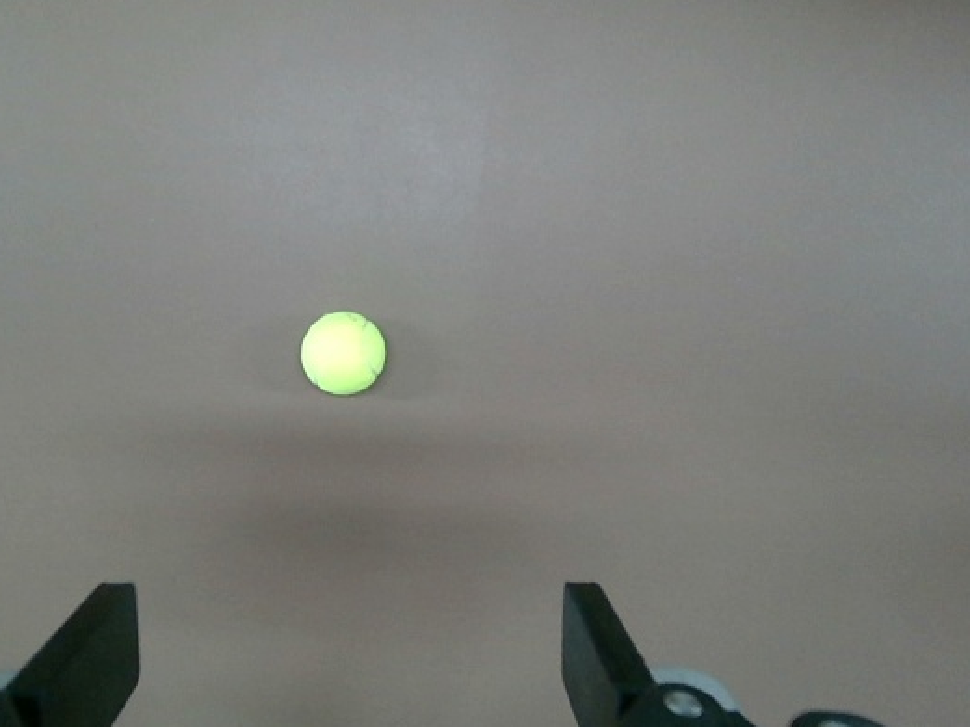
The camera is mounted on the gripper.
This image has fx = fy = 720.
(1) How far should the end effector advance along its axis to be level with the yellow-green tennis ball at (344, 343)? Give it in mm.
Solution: 391 millimeters.
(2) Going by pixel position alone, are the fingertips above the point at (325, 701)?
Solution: Yes.
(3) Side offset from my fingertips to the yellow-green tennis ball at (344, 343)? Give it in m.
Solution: Left 0.03 meters.
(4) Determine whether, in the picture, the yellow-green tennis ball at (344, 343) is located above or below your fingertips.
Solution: Above.
